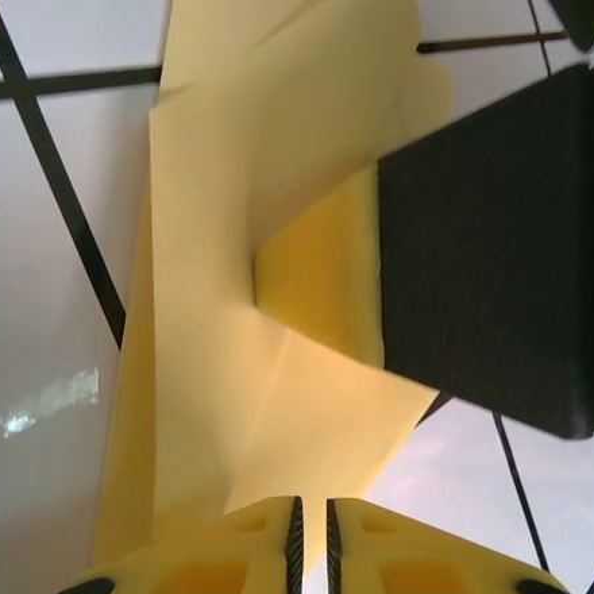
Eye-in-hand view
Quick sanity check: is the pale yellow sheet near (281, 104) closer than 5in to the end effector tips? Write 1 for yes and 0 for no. 1
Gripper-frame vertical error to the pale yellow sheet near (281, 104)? up 2.5in
